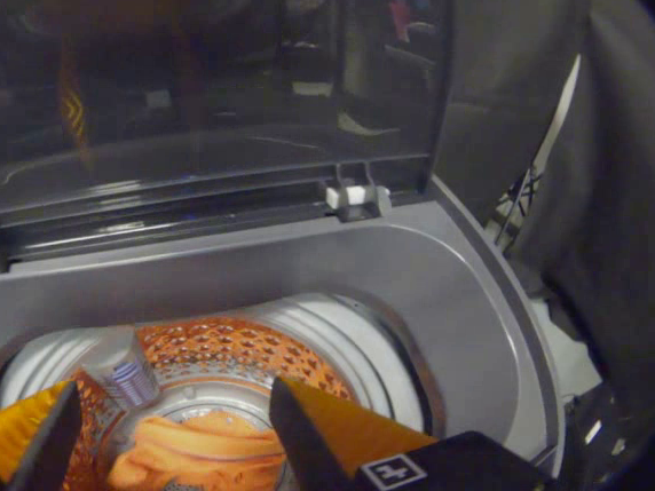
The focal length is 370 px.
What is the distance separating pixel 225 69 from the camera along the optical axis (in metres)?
0.188

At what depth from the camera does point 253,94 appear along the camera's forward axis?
20.7cm

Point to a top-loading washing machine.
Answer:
[471,330]

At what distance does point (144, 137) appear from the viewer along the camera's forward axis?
0.647ft

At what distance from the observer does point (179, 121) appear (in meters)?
0.200

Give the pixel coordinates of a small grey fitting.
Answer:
[125, 370]

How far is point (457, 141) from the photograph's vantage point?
620mm

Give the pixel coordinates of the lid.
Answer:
(125,42)

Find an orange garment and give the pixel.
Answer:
(199, 478)

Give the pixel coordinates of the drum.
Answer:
[239,346]

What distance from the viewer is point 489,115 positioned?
598mm

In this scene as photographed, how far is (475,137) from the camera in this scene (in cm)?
63.2

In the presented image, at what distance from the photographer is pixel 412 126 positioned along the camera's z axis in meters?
0.275
